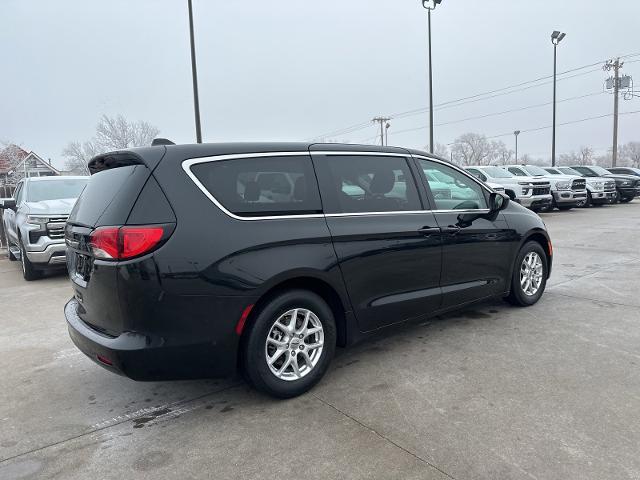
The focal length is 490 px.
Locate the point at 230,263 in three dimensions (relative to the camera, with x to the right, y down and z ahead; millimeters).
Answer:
(-554, 146, 3027)

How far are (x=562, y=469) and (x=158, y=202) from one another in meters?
2.65

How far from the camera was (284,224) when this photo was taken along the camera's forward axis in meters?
3.29

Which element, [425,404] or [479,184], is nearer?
[425,404]

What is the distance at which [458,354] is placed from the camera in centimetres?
407

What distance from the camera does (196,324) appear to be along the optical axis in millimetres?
2979

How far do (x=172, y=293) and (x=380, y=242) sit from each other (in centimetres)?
164

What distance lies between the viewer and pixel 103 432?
3.08 m

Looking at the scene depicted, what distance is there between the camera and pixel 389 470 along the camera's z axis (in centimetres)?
253

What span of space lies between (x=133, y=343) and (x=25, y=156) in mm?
58263

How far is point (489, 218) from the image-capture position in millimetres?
4797

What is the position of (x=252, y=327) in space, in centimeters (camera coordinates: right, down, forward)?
(-44, 57, 317)

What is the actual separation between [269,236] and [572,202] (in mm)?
17475

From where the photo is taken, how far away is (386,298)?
3.85 meters

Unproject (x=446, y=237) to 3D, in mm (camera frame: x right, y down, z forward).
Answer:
(1107, -22, 4277)

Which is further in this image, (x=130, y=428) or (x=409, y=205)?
(x=409, y=205)

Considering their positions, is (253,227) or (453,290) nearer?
(253,227)

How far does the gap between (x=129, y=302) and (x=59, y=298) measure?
4591 millimetres

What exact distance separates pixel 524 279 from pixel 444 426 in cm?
290

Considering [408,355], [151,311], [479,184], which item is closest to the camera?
[151,311]

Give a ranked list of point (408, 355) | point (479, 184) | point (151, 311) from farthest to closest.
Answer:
point (479, 184) > point (408, 355) > point (151, 311)

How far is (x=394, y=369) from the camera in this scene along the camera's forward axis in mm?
3816

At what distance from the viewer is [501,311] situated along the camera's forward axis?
17.3 ft
